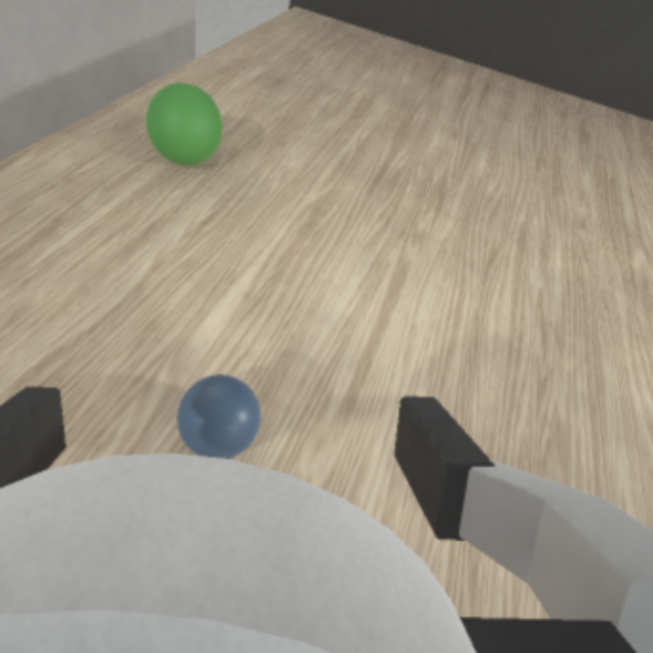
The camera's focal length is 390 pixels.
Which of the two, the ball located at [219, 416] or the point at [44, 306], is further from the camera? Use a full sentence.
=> In this photo, of the ball located at [219, 416] and the point at [44, 306], the more distant one is the point at [44, 306].
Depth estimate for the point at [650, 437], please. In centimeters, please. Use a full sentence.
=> The point at [650, 437] appears at a camera distance of 29.4 cm.
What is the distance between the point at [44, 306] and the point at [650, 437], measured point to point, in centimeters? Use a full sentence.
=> Taking depth into account, the point at [44, 306] and the point at [650, 437] are 40.2 cm apart.
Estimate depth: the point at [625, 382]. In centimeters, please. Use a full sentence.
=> The point at [625, 382] appears at a camera distance of 31.7 cm.
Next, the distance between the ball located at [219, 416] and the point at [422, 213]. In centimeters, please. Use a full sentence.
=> The 3D distance between the ball located at [219, 416] and the point at [422, 213] comes to 28.8 cm.
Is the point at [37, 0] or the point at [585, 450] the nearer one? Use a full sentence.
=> The nearer to the camera, of the point at [37, 0] and the point at [585, 450], is the point at [585, 450].
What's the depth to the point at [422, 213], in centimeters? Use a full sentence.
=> By my estimate, the point at [422, 213] is 38.0 cm from the camera.
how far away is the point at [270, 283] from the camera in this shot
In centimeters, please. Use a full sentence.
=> The point at [270, 283] has a depth from the camera of 28.3 cm.
